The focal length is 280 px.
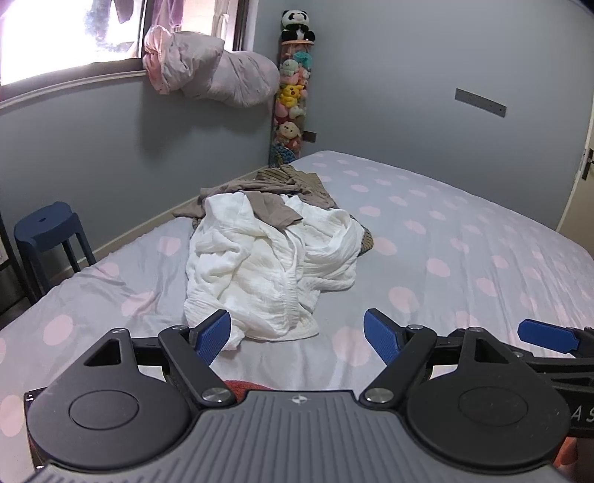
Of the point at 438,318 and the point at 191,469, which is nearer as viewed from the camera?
the point at 191,469

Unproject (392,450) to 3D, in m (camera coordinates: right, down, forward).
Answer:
(0.019, 0.040, 0.043)

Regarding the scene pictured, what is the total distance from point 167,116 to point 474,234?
1521 mm

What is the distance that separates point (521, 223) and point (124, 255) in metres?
1.533

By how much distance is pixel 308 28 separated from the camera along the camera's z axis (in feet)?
5.495

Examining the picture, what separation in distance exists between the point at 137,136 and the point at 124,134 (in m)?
0.078

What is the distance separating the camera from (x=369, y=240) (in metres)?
0.668

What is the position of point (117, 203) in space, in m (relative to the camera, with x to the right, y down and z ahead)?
(-0.927, -0.240, 1.192)

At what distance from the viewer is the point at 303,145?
2.259 meters

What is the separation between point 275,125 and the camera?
2097 millimetres

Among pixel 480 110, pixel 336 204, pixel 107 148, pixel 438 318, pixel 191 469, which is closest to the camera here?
pixel 191 469

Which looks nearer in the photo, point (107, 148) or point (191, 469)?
point (191, 469)

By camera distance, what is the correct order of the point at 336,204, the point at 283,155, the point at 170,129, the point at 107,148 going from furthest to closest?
the point at 283,155 → the point at 170,129 → the point at 107,148 → the point at 336,204

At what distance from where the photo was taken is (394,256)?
2.107ft

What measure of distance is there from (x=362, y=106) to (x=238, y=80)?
0.954 metres

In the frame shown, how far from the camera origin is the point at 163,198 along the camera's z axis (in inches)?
57.71

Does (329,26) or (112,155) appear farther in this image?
(329,26)

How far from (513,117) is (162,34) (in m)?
2.247

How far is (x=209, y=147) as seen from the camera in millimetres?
1625

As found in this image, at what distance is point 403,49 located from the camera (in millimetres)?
1543

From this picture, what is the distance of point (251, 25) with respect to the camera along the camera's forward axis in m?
1.473

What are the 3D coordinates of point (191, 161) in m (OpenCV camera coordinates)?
(-0.655, -0.538, 1.543)

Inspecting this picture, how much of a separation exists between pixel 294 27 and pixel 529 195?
2.187 meters
